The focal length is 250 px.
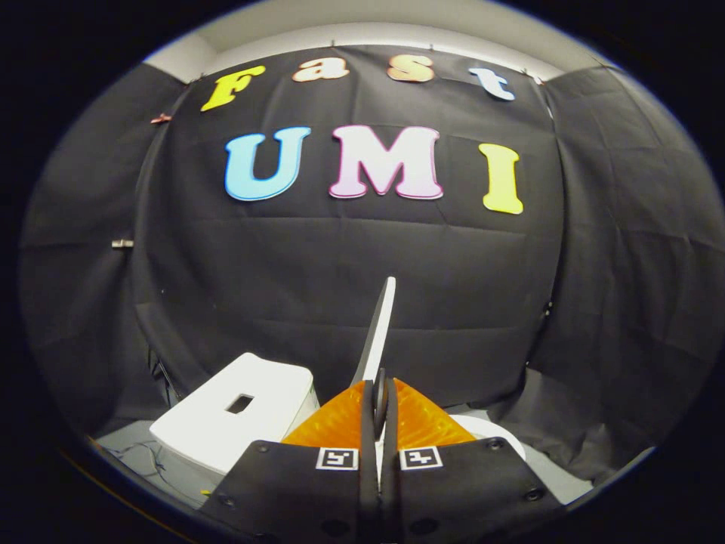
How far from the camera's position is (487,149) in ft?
2.265

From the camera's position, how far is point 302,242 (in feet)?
2.460

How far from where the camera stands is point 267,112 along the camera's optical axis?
729mm

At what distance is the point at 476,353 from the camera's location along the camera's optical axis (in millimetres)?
764

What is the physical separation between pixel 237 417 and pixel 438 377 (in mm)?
709

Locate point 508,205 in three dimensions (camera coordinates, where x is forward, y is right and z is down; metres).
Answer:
(0.704, 0.486, -0.263)

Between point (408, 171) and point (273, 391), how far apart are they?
0.745 m

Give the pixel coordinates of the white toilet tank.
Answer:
(215,427)

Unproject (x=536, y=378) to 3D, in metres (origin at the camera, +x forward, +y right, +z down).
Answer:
(0.750, 0.718, 0.507)

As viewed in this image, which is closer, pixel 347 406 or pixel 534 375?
pixel 347 406

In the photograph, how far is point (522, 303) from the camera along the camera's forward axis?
74.8 centimetres

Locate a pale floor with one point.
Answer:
(124, 438)

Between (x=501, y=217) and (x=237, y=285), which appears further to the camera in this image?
(x=237, y=285)

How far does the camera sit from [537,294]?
0.751 meters

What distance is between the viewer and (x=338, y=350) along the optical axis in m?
0.775

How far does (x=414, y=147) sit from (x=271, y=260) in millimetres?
624

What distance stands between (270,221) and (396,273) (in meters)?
0.446

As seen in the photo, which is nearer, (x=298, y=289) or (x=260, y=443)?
(x=260, y=443)

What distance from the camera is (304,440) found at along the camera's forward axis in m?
0.072

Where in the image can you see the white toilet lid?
(377,332)
